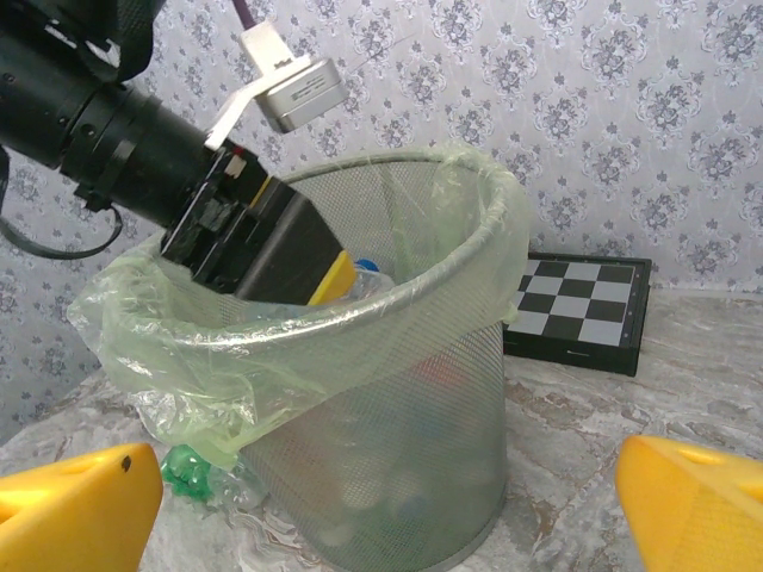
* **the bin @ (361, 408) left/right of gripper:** left
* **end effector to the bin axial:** 0.132 metres
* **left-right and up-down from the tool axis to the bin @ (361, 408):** left: 0.012 metres and down: 0.096 metres
